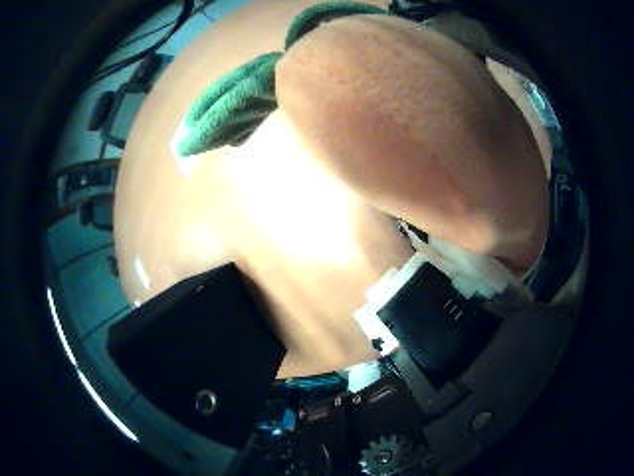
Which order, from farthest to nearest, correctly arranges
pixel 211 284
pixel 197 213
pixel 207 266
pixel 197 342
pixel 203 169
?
pixel 207 266
pixel 197 213
pixel 203 169
pixel 211 284
pixel 197 342

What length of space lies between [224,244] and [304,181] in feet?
0.685

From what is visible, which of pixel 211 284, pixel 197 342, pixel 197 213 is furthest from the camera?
pixel 197 213

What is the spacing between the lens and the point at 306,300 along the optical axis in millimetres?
273

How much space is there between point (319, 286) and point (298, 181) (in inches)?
7.23

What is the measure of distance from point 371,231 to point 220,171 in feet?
0.969

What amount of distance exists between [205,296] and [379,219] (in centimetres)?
29.9

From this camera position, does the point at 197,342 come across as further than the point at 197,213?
No

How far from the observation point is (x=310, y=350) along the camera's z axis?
0.309 m

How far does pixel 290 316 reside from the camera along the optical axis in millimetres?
291

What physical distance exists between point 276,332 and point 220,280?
0.188 metres

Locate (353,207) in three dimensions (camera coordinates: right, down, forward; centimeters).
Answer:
(5.9, -4.0, 21.8)

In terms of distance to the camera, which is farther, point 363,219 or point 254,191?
point 254,191

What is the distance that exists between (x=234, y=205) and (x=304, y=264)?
0.170 m

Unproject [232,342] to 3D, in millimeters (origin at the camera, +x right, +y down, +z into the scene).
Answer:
(-141, 188, 201)

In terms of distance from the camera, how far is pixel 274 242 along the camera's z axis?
0.845ft

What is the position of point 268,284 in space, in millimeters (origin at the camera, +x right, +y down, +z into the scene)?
(-92, 101, 282)

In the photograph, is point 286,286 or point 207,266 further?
point 207,266

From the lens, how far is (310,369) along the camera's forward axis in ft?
1.096

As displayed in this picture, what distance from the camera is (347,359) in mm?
297

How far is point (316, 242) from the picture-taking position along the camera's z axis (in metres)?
0.241

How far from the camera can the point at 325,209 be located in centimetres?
22.6

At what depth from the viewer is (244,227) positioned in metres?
0.263
